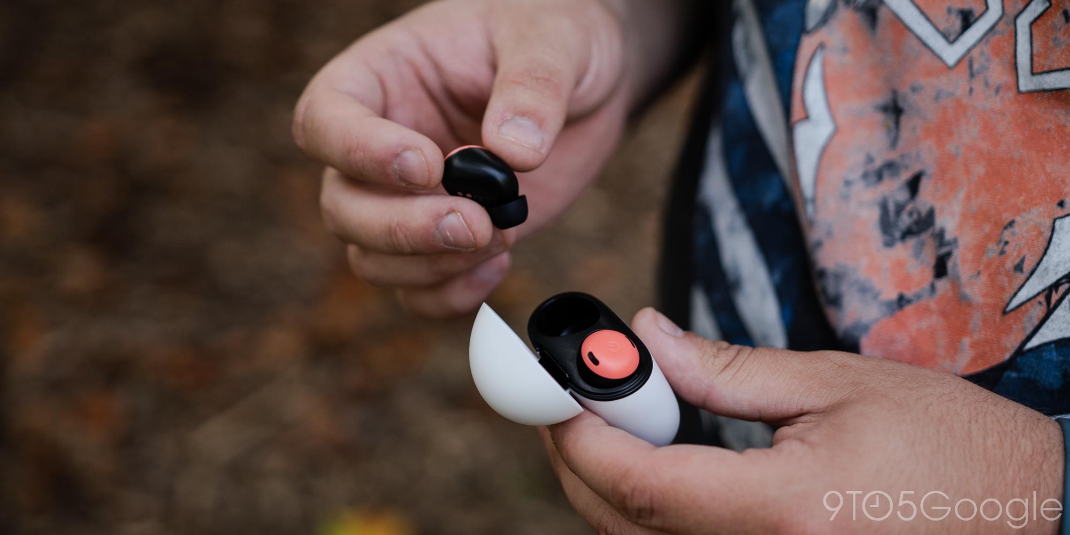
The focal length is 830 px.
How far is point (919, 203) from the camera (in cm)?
21.2
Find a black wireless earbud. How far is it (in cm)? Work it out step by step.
Position in the image: (486, 184)
Edge pixels: (449, 153), (526, 218)
Apparent size = √((526 - 449)² + (218 - 153)²) = 101 px
Real size ≈ 2.8 cm
Distance = focal length · real size / apparent size = 830 · 2.8 / 101 = 23.0 cm
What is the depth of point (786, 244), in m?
0.245
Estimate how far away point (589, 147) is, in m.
0.309
